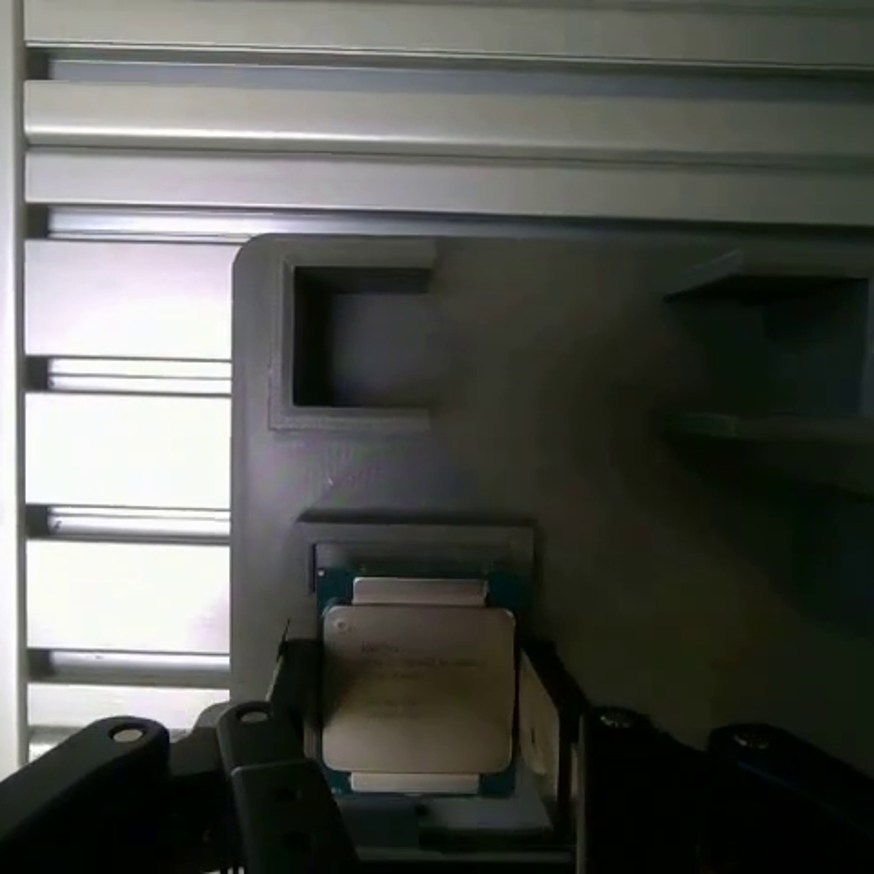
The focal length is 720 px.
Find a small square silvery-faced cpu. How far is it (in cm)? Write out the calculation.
Pixel: (419, 647)
Edge pixels: (412, 793), (420, 575)
Span in the image = √((420 - 412)² + (793 - 575)²) = 218 px
Real span ≈ 4.8 cm
Distance = focal length · real span / span in the image = 720 · 4.8 / 218 = 15.9 cm
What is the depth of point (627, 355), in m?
0.181
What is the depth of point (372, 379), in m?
0.182
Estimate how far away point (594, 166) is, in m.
0.184
